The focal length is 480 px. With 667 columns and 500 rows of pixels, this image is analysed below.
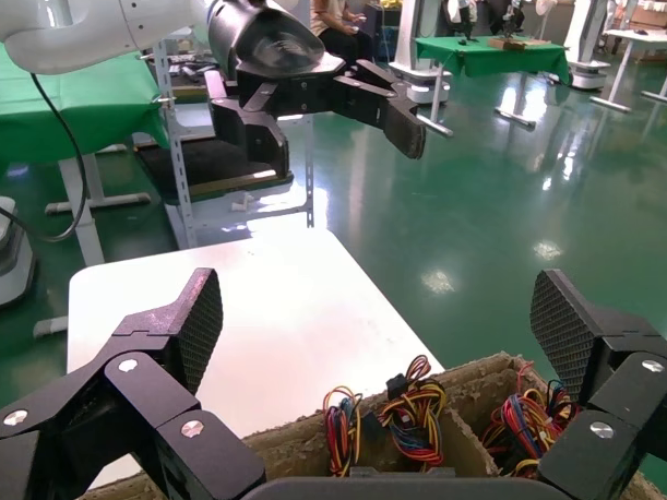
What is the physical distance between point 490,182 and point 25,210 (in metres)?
2.790

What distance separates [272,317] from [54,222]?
6.735 ft

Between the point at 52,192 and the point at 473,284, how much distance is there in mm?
2382

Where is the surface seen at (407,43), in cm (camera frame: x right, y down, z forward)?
(72.1, -200.7, 460.2)

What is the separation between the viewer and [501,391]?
1.528 feet

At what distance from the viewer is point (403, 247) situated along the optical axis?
8.180 ft

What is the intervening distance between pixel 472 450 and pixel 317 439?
0.434ft

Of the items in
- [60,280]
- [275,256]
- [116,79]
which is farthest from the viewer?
[60,280]

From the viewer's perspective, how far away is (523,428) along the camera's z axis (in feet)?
1.140

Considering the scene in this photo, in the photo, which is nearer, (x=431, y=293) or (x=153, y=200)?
(x=431, y=293)

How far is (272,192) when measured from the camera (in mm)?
1985

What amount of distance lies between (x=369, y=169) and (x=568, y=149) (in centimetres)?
169.3

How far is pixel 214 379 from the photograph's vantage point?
785 mm

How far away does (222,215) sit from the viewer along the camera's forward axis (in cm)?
178.7

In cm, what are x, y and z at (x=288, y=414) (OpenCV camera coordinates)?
(-6.8, 25.2, 72.9)

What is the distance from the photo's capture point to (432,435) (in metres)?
0.396

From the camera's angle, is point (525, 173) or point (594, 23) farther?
point (594, 23)

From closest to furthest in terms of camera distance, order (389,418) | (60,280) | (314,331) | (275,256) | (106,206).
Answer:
(389,418) < (314,331) < (275,256) < (60,280) < (106,206)

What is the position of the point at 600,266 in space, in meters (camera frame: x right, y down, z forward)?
(1.367, 0.087, 2.388)

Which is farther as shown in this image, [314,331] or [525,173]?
[525,173]

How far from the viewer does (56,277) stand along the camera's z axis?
2075 millimetres

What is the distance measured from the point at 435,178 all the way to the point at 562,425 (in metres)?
2.950

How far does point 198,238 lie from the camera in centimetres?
179.7
